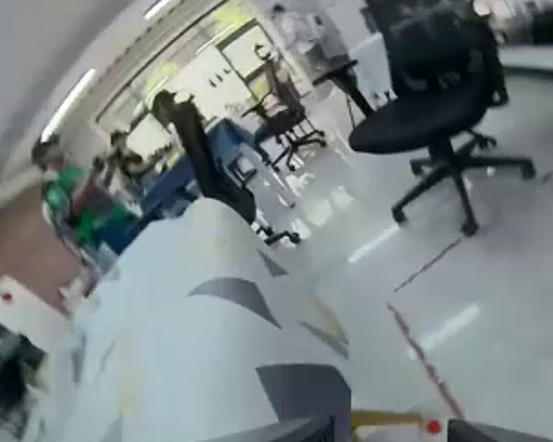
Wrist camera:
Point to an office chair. (441,75)
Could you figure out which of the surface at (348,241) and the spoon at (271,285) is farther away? The camera can't see the spoon from here.
